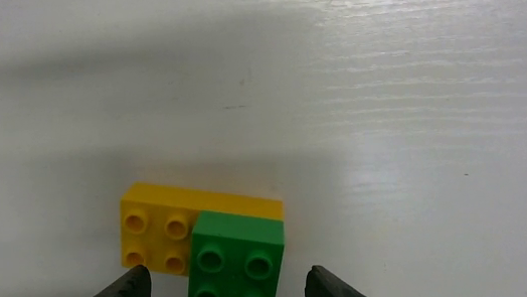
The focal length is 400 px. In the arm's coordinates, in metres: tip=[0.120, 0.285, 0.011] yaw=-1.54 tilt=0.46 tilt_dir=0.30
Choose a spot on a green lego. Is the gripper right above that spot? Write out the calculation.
Green lego: at (237, 268)
Going straight down, the gripper lands at: (226, 271)
Error right in the picture ≈ 0.005 m
Error up in the picture ≈ 0.009 m
Picture right, in the arm's axes = (cos(yaw), sin(yaw)) = (cos(-1.54), sin(-1.54)) = (0.031, -1.000)
Picture up, in the arm's axes = (-sin(yaw), cos(yaw)) = (1.000, 0.031)
Move = error right × picture right + error up × picture up = 0.005 × (0.031, -1.000) + 0.009 × (1.000, 0.031) = (0.009, -0.005) m
Goal = tip + move = (0.120, 0.285) + (0.009, -0.005) = (0.129, 0.280) m
Length of the move = √(0.009² + (-0.005)²) = 0.010 m
Lined up (within 0.02 m)? 0.010 < 0.02, so yes
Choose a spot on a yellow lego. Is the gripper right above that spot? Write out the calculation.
Yellow lego: at (153, 234)
Going straight down, the gripper lands at: (226, 271)
Error right in the picture ≈ -0.027 m
Error up in the picture ≈ 0.013 m
Picture right, in the arm's axes = (cos(yaw), sin(yaw)) = (cos(-1.54), sin(-1.54)) = (0.031, -1.000)
Picture up, in the arm's axes = (-sin(yaw), cos(yaw)) = (1.000, 0.031)
Move = error right × picture right + error up × picture up = -0.027 × (0.031, -1.000) + 0.013 × (1.000, 0.031) = (0.012, 0.027) m
Goal = tip + move = (0.120, 0.285) + (0.012, 0.027) = (0.132, 0.312) m
Length of the move = √(0.012² + 0.027²) = 0.030 m
Lined up (within 0.02 m)? 0.030 ≥ 0.02, so no
